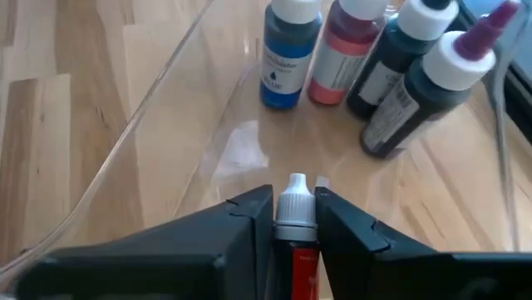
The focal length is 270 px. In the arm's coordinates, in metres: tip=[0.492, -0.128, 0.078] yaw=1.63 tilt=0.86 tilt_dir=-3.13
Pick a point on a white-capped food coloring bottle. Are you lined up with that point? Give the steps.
White-capped food coloring bottle: pixel (295, 209)
Where the gripper would land if lowered vertically: (297, 197)
Gap right in the picture ≈ -0.004 m
Gap up in the picture ≈ -0.010 m
Picture right, in the arm's axes = (cos(yaw), sin(yaw)) = (cos(1.63), sin(1.63)) = (-0.059, 0.998)
Picture up, in the arm's axes = (-sin(yaw), cos(yaw)) = (-0.998, -0.059)
Move = gap right × picture right + gap up × picture up = -0.004 × (-0.059, 0.998) + (-0.010) × (-0.998, -0.059) = (0.010, -0.003) m
Goal = tip + move = (0.492, -0.128) + (0.010, -0.003) = (0.502, -0.131) m
Length of the move = √(0.010² + (-0.003)²) = 0.010 m
Lined up (within 0.02 m)? 0.010 < 0.02, so yes
